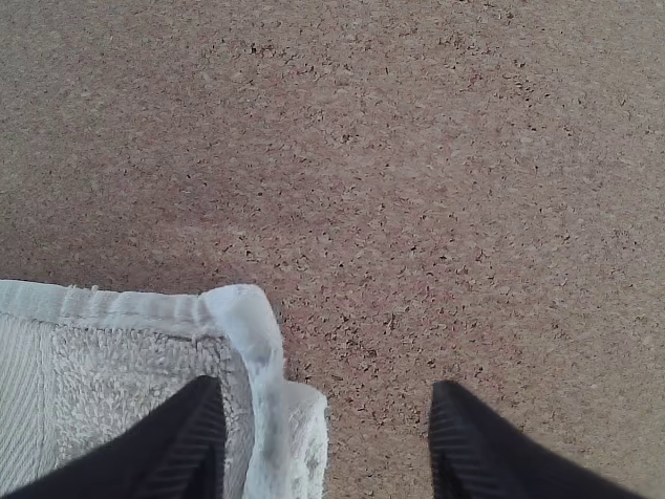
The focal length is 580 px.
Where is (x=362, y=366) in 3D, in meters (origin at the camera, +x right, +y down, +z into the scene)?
(0.007, 0.029, 0.139)

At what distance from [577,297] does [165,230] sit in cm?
10.8

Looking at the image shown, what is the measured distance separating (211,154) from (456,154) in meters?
0.062

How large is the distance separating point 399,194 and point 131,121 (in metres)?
0.076

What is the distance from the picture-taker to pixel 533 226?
0.449 feet

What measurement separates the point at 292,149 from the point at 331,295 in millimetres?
38

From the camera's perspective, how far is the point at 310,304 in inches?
5.56

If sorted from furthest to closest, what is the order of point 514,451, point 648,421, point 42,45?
1. point 42,45
2. point 648,421
3. point 514,451

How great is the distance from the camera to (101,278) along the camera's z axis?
0.147 metres

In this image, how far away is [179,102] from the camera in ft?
0.483

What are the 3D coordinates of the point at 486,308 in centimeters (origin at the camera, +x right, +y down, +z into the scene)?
(3.8, 1.4, 13.7)

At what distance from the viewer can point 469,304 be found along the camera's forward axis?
0.451 feet

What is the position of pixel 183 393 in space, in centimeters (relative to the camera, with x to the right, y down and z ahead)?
(-2.3, 2.2, 8.4)

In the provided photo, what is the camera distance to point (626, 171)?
0.443 ft

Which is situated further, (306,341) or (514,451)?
(306,341)

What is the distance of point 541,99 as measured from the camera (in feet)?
0.453

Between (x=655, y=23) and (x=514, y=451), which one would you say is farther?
(x=655, y=23)

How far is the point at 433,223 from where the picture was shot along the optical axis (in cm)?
13.9

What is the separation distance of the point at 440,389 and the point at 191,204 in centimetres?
8.3

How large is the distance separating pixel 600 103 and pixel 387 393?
0.096 metres

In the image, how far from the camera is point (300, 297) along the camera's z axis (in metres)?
0.142

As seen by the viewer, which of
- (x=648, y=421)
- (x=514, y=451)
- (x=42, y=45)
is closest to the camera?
(x=514, y=451)

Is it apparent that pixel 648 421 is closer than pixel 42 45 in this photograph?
Yes
